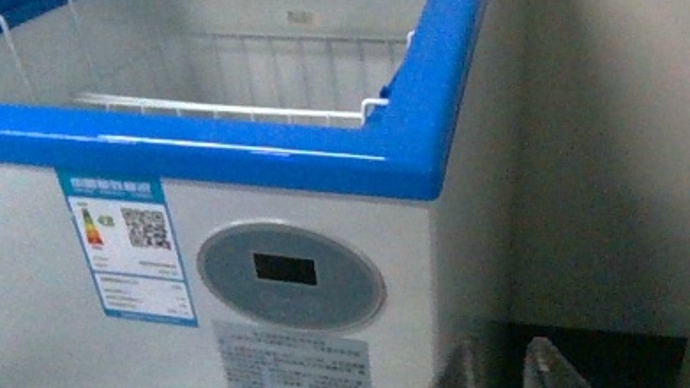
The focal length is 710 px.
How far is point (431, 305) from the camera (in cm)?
40.3
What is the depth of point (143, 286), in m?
0.435
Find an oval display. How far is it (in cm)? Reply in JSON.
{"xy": [290, 276], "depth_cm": 40.8}
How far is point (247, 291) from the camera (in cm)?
42.0
